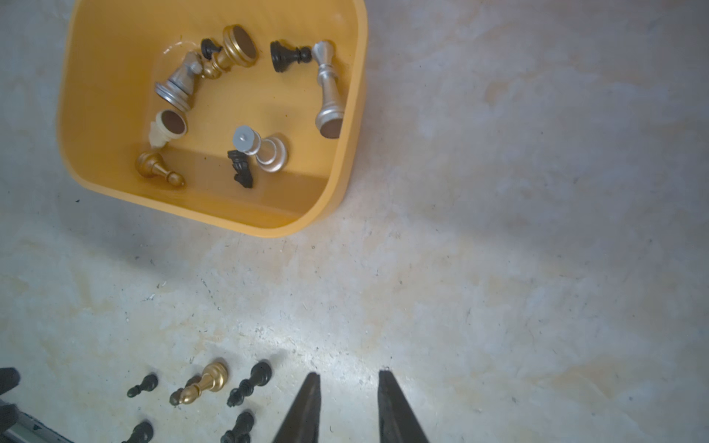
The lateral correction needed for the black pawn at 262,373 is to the left.
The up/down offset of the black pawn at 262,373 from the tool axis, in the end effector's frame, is 120 mm down.
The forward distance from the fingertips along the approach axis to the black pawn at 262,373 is 85 mm.
